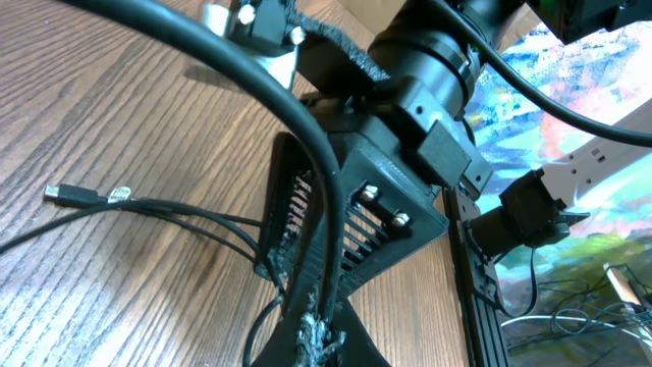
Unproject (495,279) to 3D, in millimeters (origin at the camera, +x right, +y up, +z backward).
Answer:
(239, -136, -467)

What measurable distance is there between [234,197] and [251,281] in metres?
0.078

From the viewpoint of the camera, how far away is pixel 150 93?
29.8 centimetres

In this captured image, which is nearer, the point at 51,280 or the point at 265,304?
the point at 51,280

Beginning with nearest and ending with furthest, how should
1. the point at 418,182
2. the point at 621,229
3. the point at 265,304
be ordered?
the point at 418,182
the point at 265,304
the point at 621,229

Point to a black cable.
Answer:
(307, 134)

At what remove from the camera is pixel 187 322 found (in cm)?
21.8

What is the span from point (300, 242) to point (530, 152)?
110.6cm

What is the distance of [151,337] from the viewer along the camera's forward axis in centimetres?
20.0

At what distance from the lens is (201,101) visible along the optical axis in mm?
333

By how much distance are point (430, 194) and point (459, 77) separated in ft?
0.205

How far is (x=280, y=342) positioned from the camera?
0.205ft

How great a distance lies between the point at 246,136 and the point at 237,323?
0.619 feet

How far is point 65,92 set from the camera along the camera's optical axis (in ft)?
0.813

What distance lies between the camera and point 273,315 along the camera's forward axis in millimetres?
261

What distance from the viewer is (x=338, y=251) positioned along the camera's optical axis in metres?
0.080

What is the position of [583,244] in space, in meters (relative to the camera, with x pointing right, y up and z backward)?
(0.992, -0.232, -1.269)

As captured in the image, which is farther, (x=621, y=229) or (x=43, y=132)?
(x=621, y=229)
